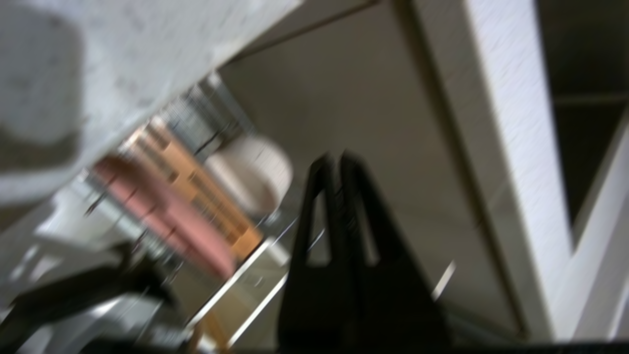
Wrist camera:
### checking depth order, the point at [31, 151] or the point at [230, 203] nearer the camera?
the point at [31, 151]

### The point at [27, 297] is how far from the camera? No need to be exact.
0.76 m

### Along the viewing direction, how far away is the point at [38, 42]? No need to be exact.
0.11 m

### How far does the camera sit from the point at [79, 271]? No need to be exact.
0.82 m

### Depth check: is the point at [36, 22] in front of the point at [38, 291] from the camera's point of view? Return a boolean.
true

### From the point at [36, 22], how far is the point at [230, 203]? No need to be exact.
0.32 m

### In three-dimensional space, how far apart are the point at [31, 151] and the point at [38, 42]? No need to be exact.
0.04 m

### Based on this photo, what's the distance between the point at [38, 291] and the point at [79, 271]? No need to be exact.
0.09 m

